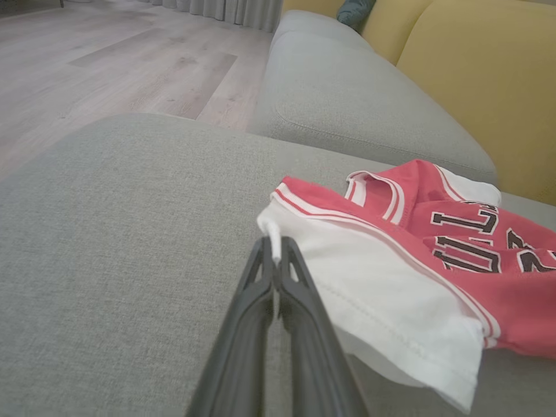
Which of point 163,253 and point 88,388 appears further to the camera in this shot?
point 163,253

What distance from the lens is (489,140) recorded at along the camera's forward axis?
0.739 metres

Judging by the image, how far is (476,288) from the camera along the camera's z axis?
18.0cm

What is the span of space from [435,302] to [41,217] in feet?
0.918

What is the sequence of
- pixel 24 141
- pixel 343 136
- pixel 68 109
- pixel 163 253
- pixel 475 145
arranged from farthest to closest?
pixel 68 109 > pixel 24 141 > pixel 475 145 > pixel 343 136 > pixel 163 253

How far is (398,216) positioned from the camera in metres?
0.265

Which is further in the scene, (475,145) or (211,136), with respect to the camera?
(475,145)

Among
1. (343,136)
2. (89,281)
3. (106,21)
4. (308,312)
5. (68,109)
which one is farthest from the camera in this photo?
(106,21)

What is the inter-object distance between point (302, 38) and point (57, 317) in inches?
52.20

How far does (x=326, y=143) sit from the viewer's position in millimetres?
568

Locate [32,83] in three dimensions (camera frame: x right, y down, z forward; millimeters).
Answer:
(-1041, -534, 1160)

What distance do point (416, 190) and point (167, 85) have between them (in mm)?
1477

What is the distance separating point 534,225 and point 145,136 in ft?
1.455

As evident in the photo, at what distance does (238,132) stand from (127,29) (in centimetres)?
240.4

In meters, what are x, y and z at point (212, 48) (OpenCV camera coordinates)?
(-0.502, -1.220, 2.183)

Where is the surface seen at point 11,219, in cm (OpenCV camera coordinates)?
(-20.9, 0.9, 21.2)

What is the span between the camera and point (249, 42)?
2.676 metres

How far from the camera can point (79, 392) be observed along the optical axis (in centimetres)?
13.7

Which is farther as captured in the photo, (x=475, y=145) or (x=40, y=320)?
(x=475, y=145)

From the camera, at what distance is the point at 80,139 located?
0.321 metres

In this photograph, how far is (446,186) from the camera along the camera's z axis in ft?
1.044

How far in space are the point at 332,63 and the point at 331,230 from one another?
888 mm

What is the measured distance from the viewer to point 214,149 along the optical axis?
0.345m
